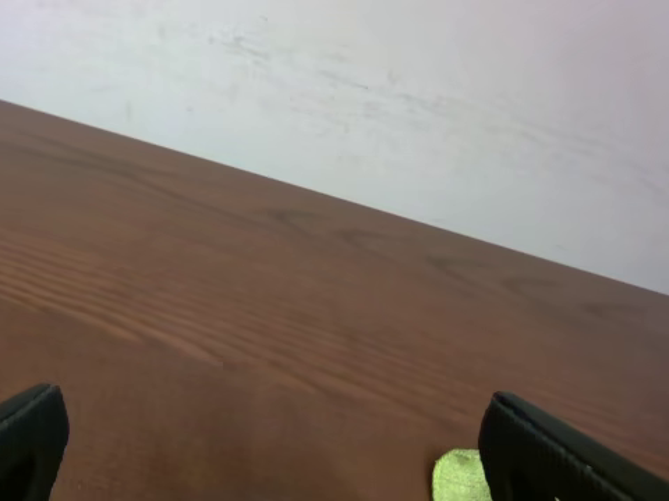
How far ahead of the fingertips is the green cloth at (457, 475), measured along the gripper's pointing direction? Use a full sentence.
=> The remaining forward travel before the fingers are even with the green cloth at (457, 475) is 128 mm.
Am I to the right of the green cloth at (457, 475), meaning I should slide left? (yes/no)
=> no
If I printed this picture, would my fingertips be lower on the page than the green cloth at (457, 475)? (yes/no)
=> No.
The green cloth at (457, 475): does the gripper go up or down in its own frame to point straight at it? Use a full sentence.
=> In the tool frame, pointing straight at the green cloth at (457, 475) requires the gripper to move down.
